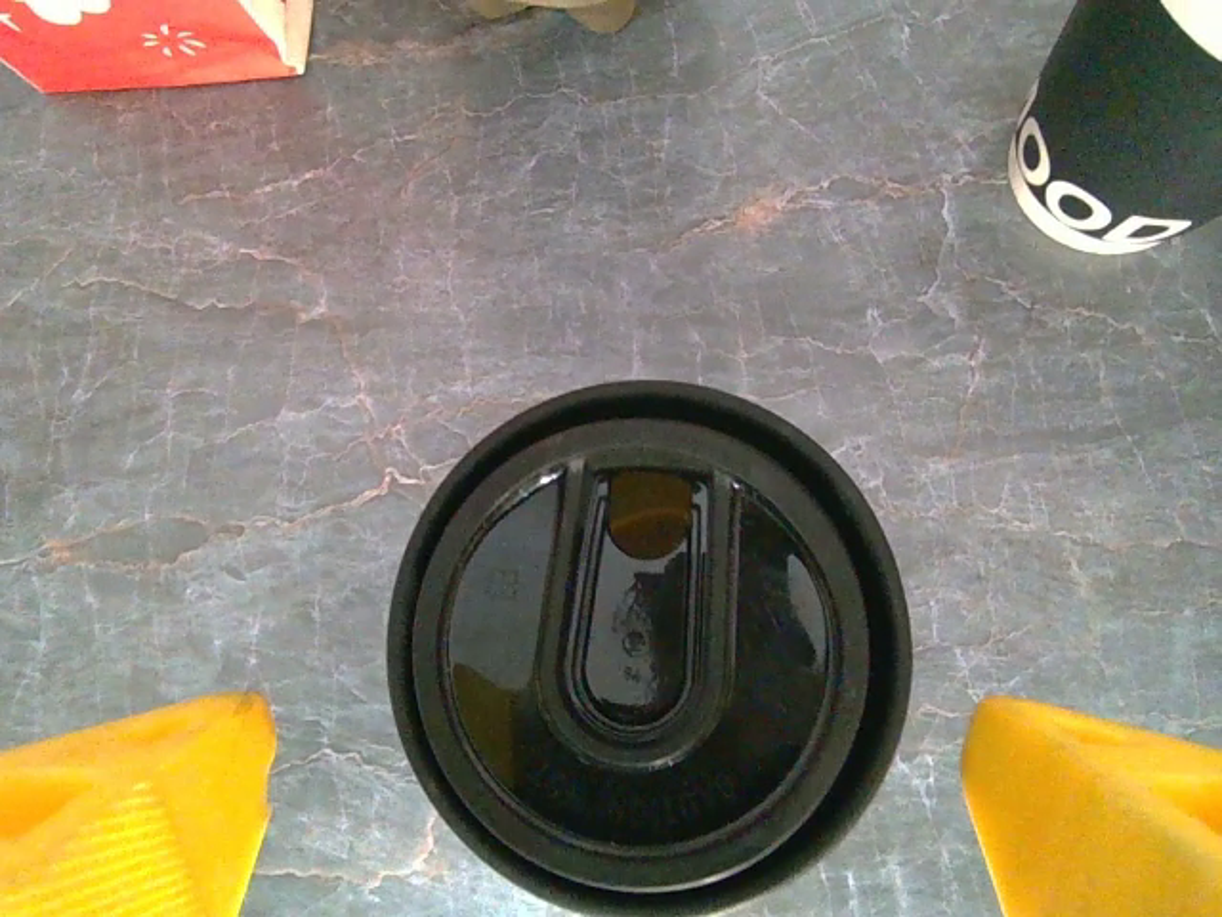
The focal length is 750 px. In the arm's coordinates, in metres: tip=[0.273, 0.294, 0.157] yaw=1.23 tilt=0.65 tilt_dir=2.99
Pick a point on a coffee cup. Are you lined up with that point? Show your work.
Coffee cup: at (650, 640)
Where the gripper would land if lowered vertically: (641, 707)
Offset right in the picture ≈ 0.001 m
Offset up in the picture ≈ 0.010 m
Picture right, in the arm's axes = (cos(yaw), sin(yaw)) = (cos(1.23), sin(1.23)) = (0.334, 0.942)
Picture up, in the arm's axes = (-sin(yaw), cos(yaw)) = (-0.942, 0.334)
Move = offset right × picture right + offset up × picture up = 0.001 × (0.334, 0.942) + 0.010 × (-0.942, 0.334) = (-0.009, 0.004) m
Target = tip + move = (0.273, 0.294) + (-0.009, 0.004) = (0.264, 0.298) m
Distance to move = √((-0.009)² + 0.004²) = 0.010 m
Lined up (within 0.02 m)? 0.010 < 0.02, so yes
